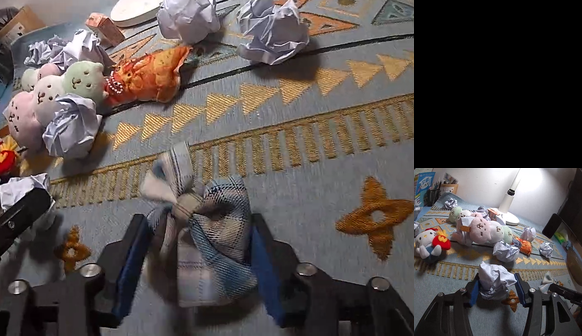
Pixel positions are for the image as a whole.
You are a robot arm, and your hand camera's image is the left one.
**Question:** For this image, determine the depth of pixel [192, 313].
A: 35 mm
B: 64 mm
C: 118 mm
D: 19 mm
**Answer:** C

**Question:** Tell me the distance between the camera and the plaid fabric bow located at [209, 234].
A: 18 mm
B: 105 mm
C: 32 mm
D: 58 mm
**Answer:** B

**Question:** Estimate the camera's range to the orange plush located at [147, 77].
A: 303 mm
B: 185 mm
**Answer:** B

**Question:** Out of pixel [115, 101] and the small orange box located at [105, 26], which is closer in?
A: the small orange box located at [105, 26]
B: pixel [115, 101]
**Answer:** B

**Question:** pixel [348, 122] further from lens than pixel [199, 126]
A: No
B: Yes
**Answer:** A

